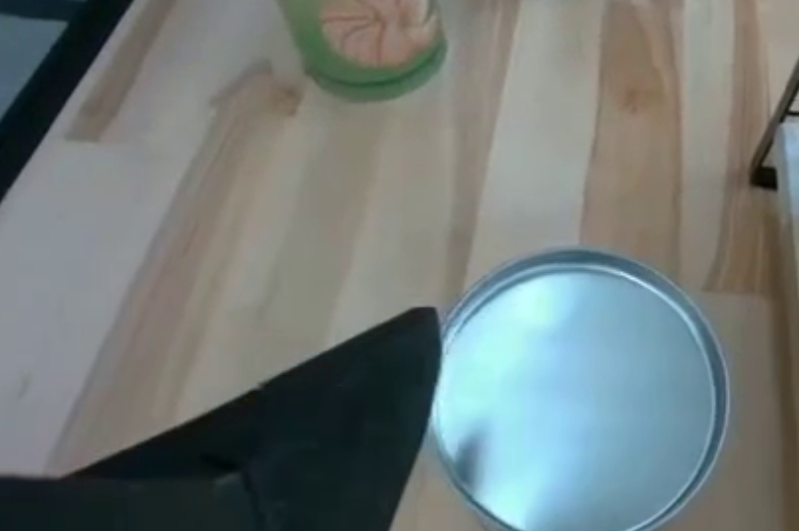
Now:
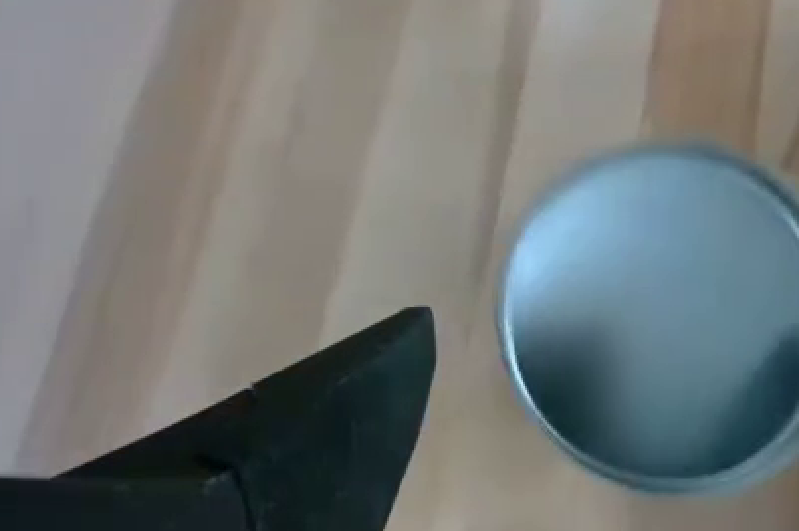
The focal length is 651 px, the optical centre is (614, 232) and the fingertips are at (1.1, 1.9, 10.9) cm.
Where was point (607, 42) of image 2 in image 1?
[543, 200]
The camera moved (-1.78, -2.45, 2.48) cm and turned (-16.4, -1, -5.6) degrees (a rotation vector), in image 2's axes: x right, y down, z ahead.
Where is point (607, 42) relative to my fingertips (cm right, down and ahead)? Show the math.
Match in image 1: (543, 200)
Lens distortion: small
Corrected for the turn = (543, 200) rotated by (16.4, 1, 5.6) degrees = (564, -1)
Parallax in x = 564 - 607 = -43 px
Pixels from centre = 564 - 614 = -50 px
Depth = (focal length × move right - pixels from centre × move ahead) / parallax = (651 × (-1.78) - (-50) × 2.48) / (-43) = (-1158.78 - (-124)) / (-43) = -1034.78 / (-43) = 24.1 cm
Right of the camera = (x - centre x) × depth / focal length = (607 - 614) × 24.1 / 651 = -0.3 cm
Down from the camera = (y - centre y) × depth / focal length = (42 - 232) × 24.1 / 651 = -7.0 cm
Offset = (right, down, depth) - fingertips = (-0.3, -7.0, 24.1) - (1.1, 1.9, 10.9) = (-1.4, -8.9, 13.2) cm
If I closed now, would that point be between the fingertips? no
